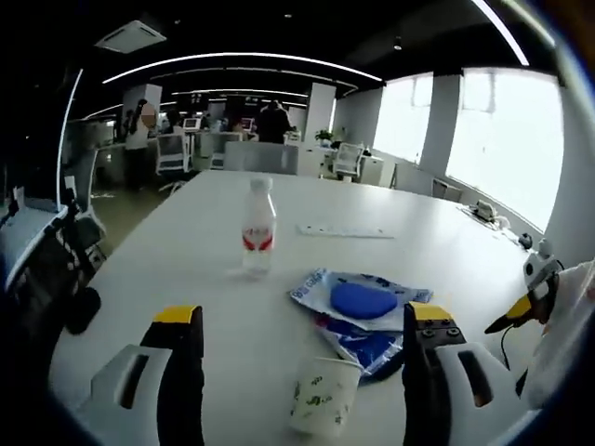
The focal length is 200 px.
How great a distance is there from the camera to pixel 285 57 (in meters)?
3.017

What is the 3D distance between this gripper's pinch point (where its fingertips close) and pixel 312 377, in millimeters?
99

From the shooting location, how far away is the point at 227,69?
12.225 feet

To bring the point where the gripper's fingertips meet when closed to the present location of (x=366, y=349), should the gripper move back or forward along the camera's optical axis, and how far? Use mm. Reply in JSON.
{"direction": "forward", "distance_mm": 76}

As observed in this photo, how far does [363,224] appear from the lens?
605mm

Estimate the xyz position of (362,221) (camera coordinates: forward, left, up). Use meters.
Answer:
(0.625, -0.194, -0.002)

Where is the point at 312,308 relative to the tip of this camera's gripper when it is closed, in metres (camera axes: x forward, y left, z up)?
(0.138, -0.017, -0.076)

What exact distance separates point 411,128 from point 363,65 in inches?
74.24

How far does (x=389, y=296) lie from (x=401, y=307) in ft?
0.093

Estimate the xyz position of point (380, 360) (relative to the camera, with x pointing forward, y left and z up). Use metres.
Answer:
(0.185, -0.097, -0.174)

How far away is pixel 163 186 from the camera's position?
265.2 cm

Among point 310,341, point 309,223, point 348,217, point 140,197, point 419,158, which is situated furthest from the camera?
point 419,158

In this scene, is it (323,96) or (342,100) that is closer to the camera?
(323,96)

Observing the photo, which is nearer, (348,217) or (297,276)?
(297,276)

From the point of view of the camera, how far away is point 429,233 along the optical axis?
629 mm

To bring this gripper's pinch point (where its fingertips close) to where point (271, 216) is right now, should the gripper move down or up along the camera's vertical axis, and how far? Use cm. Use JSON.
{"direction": "up", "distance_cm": 5.7}

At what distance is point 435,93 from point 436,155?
1125 mm

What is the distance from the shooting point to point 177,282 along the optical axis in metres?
0.280

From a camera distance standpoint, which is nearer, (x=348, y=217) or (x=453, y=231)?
(x=348, y=217)

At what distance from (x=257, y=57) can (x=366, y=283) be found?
5.238 m

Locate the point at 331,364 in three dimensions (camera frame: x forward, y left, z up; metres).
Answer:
(0.148, -0.027, -0.135)

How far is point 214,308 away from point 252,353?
0.094 metres

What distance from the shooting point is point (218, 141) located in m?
2.252

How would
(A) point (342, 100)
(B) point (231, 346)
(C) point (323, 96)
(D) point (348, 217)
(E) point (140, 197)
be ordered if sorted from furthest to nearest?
(A) point (342, 100) → (C) point (323, 96) → (E) point (140, 197) → (D) point (348, 217) → (B) point (231, 346)

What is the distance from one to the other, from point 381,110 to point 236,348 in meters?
4.921

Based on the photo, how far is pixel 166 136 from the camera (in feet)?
6.488

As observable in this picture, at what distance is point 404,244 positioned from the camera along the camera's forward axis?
524 mm
